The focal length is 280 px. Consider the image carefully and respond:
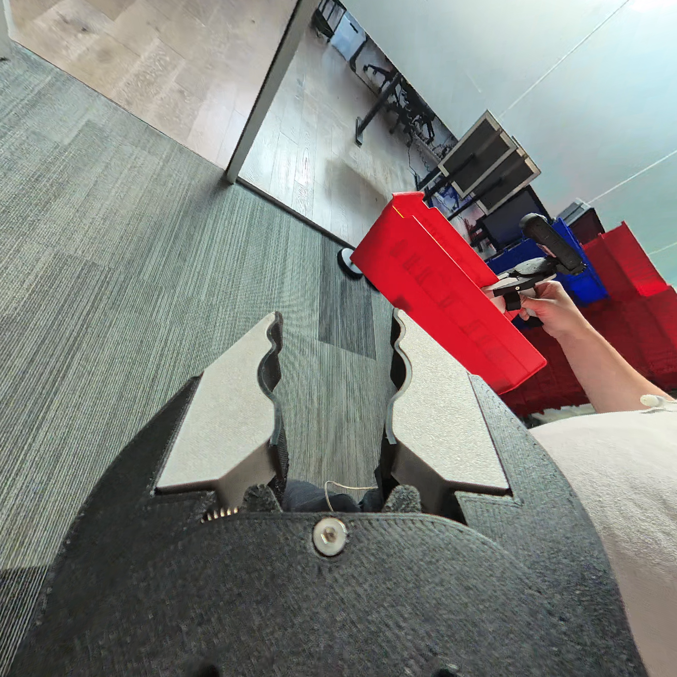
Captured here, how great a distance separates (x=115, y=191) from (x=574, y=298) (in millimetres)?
2177

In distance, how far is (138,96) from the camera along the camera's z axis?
145.2 cm

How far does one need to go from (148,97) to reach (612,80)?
2252 millimetres

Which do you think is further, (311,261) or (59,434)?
(311,261)

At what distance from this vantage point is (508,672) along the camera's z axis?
3.7 centimetres

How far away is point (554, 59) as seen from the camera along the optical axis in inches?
48.56

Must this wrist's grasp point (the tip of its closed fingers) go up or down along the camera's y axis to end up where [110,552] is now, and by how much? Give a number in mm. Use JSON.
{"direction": "down", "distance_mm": 53}

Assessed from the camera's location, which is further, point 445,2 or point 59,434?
point 445,2

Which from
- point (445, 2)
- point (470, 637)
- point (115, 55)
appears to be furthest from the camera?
point (115, 55)

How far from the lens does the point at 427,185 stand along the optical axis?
374.3 cm

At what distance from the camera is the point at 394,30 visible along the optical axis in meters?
1.15

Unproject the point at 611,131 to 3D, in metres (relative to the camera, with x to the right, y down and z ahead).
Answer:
(1.414, -1.074, 1.473)

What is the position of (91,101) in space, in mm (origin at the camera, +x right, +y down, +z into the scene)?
(-1115, -1074, 1285)

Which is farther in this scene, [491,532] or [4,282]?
[4,282]

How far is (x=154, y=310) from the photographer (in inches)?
43.72

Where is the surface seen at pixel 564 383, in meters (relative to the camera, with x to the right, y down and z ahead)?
(1.203, 0.240, 1.513)

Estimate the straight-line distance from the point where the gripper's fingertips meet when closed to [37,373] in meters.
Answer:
1.13

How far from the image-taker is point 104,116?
4.254 feet

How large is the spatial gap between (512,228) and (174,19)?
2571 mm

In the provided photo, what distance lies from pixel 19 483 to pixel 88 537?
1.10 meters

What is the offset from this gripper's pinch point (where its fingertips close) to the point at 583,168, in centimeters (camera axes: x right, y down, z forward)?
(141.2, -96.4, 148.4)

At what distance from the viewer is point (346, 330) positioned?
5.800 ft

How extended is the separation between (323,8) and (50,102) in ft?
13.98

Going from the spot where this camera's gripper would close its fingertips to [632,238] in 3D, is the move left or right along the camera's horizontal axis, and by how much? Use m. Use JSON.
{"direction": "right", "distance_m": 1.518}

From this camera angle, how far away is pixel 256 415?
0.257 feet

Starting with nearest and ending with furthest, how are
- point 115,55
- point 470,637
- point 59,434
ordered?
point 470,637 < point 59,434 < point 115,55

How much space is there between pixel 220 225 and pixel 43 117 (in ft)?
2.37
